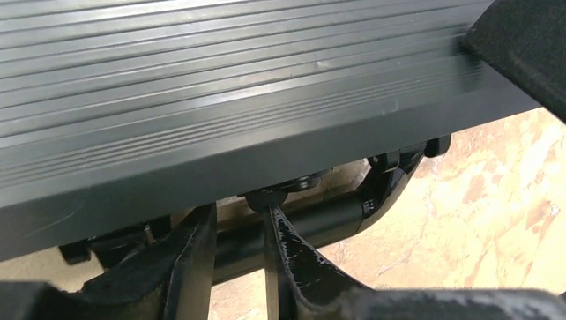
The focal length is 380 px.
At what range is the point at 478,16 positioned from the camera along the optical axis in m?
0.103

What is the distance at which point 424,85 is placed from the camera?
9.7 cm

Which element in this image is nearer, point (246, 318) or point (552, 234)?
point (246, 318)

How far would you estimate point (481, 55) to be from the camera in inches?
3.66

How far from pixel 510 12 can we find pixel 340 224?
11.5 cm

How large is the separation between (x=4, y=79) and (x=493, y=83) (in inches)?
4.47

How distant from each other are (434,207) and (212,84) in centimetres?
19.2

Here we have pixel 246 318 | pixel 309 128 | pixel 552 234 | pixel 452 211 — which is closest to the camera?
pixel 309 128

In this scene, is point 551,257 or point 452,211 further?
point 551,257

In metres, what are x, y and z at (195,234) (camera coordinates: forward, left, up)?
(0.115, 0.027, -0.022)

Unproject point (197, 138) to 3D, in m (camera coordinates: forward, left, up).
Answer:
(0.075, 0.017, 0.004)

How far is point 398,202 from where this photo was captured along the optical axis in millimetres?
221

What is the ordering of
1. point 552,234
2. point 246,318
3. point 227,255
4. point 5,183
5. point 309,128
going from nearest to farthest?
point 5,183
point 309,128
point 227,255
point 246,318
point 552,234

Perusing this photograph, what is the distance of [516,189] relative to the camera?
0.844 feet

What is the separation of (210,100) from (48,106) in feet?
0.097

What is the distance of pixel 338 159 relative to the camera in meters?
0.095

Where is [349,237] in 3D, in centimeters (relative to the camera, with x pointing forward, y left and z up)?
(21.1, -3.6, -4.2)

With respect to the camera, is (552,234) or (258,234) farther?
(552,234)

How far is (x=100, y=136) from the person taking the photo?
0.224 feet

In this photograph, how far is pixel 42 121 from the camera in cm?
6.5

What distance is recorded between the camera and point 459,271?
243mm

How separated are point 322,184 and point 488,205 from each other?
0.125 metres

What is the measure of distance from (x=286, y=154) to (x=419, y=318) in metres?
0.053
